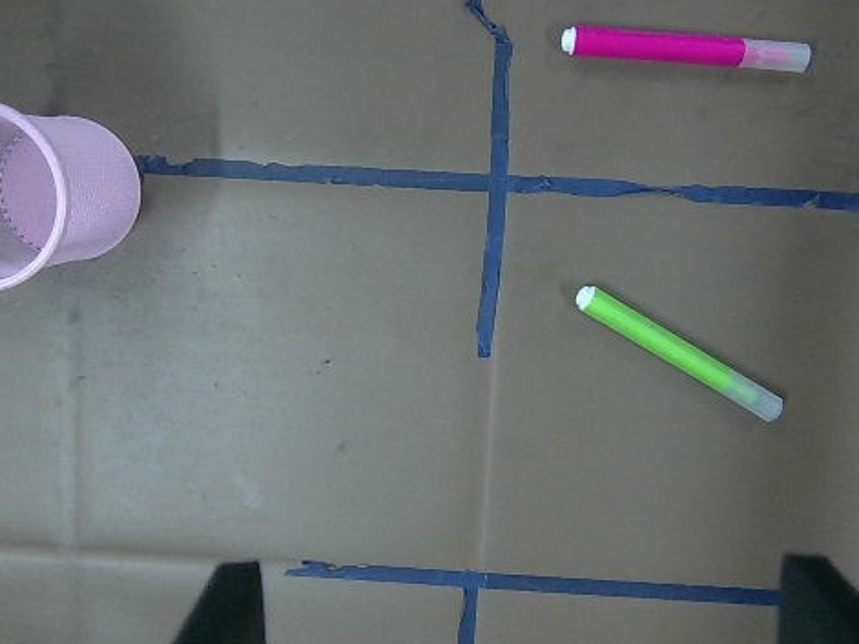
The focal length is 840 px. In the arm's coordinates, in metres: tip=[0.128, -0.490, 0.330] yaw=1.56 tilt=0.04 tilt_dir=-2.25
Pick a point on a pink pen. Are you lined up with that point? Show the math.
Pink pen: at (602, 42)
Where the gripper would land: (495, 332)
Gap right in the picture ~ 0.060 m
Gap up in the picture ~ 0.162 m
Picture right, in the arm's axes = (cos(yaw), sin(yaw)) = (cos(1.56), sin(1.56)) = (0.011, 1.000)
Picture up, in the arm's axes = (-sin(yaw), cos(yaw)) = (-1.000, 0.011)
Move = gap right * picture right + gap up * picture up = 0.060 * (0.011, 1.000) + 0.162 * (-1.000, 0.011) = (-0.161, 0.062) m
Target = tip + move = (0.128, -0.490) + (-0.161, 0.062) = (-0.033, -0.428) m
Length of the move = sqrt((-0.161)**2 + 0.062**2) = 0.173 m
Lined up (within 0.02 m)? 0.173 >= 0.02, so no
